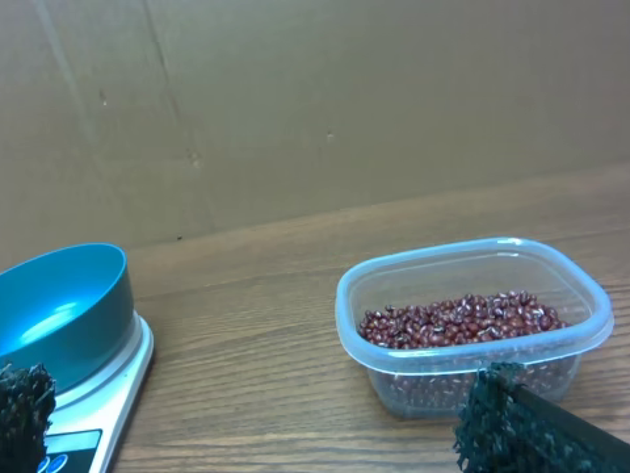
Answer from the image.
Operator: In the image, should the white scale near (92,411) move up or down to reach the blue bowl near (46,314)?
Options: up | down
Robot: up
Operator: To line up with the gripper, should the blue bowl near (46,314) travel right or left across the picture?
Options: left | right
Robot: right
Operator: Which sideways direction, as seen in the image, moves the gripper toward the white scale near (92,411)?
Options: left | right
Robot: left
